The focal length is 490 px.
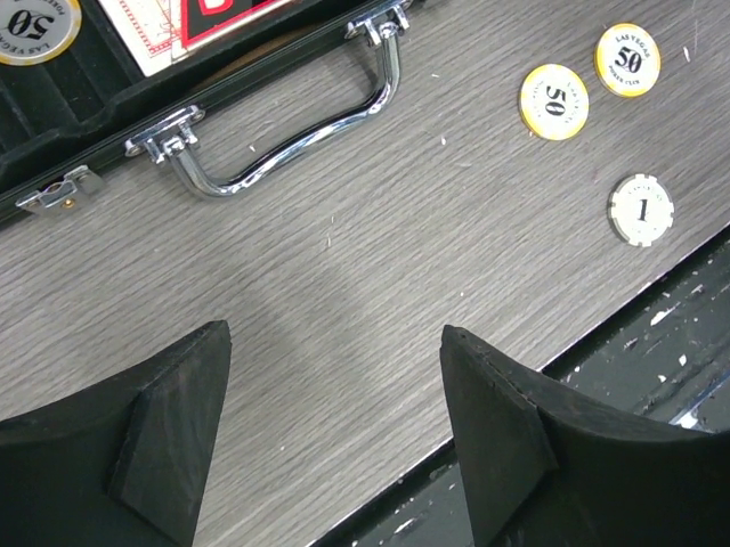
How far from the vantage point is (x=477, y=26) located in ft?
0.84

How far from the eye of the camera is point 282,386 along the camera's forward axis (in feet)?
0.75

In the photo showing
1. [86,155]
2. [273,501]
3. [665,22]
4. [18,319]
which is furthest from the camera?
[665,22]

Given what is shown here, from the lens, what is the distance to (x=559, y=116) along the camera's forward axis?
0.868 feet

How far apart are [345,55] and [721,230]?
0.24m

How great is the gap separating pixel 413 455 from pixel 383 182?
135mm

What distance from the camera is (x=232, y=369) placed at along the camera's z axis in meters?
0.22

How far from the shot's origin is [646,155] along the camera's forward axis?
28.0 centimetres

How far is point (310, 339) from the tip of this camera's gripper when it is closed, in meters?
0.09

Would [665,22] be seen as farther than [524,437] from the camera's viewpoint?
Yes

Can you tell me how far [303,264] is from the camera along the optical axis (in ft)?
0.77

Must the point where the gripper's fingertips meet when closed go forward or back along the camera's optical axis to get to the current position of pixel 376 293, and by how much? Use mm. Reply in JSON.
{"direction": "forward", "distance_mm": 93}

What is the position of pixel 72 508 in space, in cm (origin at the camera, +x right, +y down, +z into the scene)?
(-3.8, 3.1, 6.2)

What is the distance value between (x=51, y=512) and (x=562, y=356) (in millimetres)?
254

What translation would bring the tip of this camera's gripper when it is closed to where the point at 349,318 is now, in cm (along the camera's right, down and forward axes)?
(0.2, 0.3, 8.9)

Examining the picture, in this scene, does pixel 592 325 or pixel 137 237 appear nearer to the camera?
pixel 137 237

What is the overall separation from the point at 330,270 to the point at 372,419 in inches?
2.97

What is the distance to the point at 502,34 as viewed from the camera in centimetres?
26.0

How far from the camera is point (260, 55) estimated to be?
19.5cm

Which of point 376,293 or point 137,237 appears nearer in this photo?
point 137,237

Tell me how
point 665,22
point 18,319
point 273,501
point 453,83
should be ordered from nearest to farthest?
point 18,319, point 273,501, point 453,83, point 665,22

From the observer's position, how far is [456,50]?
0.833 feet

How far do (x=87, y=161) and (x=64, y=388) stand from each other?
100 millimetres

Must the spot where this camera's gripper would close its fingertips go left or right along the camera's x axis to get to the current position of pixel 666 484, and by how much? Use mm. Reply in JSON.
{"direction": "right", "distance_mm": 41}

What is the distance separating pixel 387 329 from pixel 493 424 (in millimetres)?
145

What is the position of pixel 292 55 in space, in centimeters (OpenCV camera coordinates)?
(-3.0, -9.1, 20.4)

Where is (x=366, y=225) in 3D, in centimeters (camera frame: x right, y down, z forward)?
(0.0, -2.4, 24.1)
